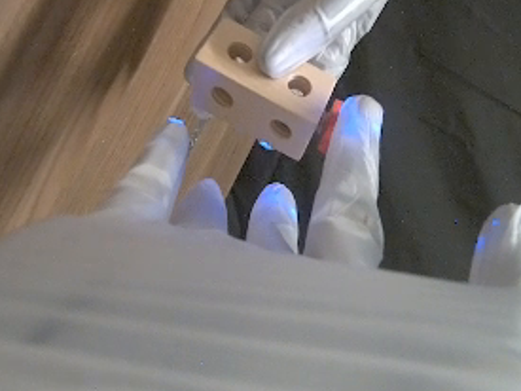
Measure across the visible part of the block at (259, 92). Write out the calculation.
Physical span ≈ 6.2 cm
Opposite edges: (194, 57), (317, 124)
Apparent span = √((317 - 194)² + (124 - 57)²) = 140 px
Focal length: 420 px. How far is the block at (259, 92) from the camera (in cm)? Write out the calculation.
Distance = focal length · physical span / apparent span = 420 · 6.2 / 140 = 18.6 cm
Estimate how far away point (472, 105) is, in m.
0.744
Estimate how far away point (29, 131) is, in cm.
25.4
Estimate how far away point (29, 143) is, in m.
0.258
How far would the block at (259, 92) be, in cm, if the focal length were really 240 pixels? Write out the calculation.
Distance = focal length · physical span / apparent span = 240 · 6.2 / 140 = 10.6 cm
